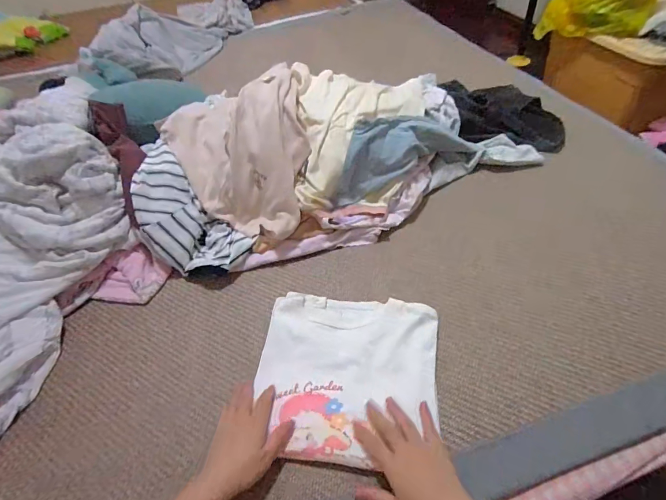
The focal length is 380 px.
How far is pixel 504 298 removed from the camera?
636mm

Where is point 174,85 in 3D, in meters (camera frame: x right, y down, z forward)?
(-0.513, -0.534, 1.242)

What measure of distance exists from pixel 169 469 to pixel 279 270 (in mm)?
348

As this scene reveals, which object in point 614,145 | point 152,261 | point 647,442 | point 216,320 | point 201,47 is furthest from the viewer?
point 201,47

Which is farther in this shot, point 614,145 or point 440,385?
point 614,145

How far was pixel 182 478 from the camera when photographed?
0.498 m

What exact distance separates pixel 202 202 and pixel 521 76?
98.8cm

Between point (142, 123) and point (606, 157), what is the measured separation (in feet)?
3.845

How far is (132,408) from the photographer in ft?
1.835

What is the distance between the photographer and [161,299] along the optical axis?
704mm

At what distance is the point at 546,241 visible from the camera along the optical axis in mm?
722

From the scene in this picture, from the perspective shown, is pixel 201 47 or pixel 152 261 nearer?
pixel 152 261

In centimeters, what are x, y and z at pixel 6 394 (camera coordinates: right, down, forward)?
(-49.1, 21.7, 57.7)

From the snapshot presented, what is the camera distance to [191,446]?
52.2cm

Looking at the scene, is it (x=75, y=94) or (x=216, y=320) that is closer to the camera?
(x=216, y=320)

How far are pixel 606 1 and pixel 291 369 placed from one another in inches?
74.04

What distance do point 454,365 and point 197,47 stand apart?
1579 millimetres

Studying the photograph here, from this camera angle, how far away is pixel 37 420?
0.571 meters

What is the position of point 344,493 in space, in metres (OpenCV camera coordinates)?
(0.014, 0.292, 0.459)

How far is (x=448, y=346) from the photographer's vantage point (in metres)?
0.573

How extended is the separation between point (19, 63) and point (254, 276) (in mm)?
2087

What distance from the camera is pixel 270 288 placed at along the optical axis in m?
0.690

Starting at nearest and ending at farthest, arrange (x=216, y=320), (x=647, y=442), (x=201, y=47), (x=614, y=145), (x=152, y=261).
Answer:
(x=647, y=442)
(x=216, y=320)
(x=152, y=261)
(x=614, y=145)
(x=201, y=47)
